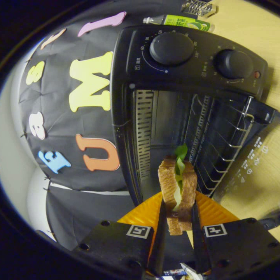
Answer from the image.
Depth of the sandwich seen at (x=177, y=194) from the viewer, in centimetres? 10.0 cm.
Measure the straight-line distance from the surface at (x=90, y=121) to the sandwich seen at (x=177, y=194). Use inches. 27.2 in.
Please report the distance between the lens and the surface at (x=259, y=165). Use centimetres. 10.5 cm.
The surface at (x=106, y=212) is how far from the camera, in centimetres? 76.1 cm.
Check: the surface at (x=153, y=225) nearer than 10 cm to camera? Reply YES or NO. YES.
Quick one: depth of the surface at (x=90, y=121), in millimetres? 682 mm.
